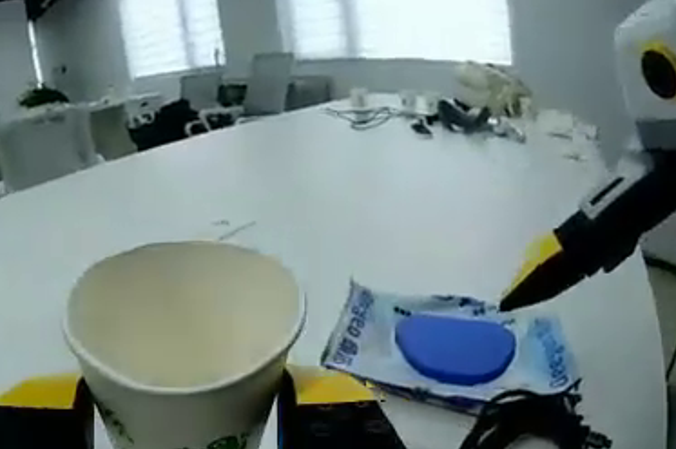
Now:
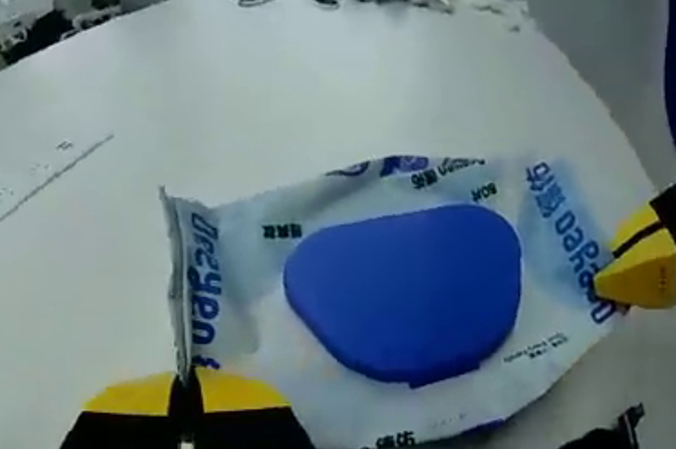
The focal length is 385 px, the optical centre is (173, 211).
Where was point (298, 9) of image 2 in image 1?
[399, 136]
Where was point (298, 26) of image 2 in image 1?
[398, 151]
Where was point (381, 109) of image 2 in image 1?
[442, 225]
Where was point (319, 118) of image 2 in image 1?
[398, 228]
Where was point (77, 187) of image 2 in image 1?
hidden
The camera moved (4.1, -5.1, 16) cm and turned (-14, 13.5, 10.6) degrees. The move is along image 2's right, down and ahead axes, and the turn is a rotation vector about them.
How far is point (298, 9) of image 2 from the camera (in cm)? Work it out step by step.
In image 1: (399, 136)
Lens distortion: too large to triangulate
Estimated depth: about 73.2 cm
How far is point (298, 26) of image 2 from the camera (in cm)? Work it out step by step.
In image 1: (398, 151)
Lens distortion: too large to triangulate
Estimated depth: about 60.9 cm
